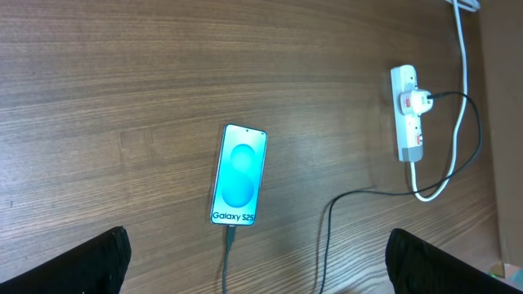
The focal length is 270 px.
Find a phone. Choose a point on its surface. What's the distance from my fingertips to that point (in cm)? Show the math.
Where the fingertips would meet: pixel (259, 241), depth ≈ 9.5 cm
Phone: pixel (243, 142), depth ≈ 39.4 cm
Ahead = object depth - fingertip depth = 39.4 - 9.5 = 29.9 cm
Right of the fingertips ≈ -2.6 cm
Down from the fingertips ≈ -4.2 cm
Total distance = sqrt(ahead^2 + right^2 + down^2) = sqrt(29.9^2 + (-2.6)^2 + (-4.2)^2) = 30.3 cm
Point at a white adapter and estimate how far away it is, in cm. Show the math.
Location: (413, 104)
Edges: (408, 64), (418, 160)
Size in pixels = sqrt((418 - 408)^2 + (160 - 64)^2) = 97 px
Actual size ≈ 20.4 cm
Distance = focal length * actual size / size in pixels = 270 * 20.4 / 97 = 56.8 cm
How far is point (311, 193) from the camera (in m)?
0.461
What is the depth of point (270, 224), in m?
0.421
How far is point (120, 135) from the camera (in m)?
0.326
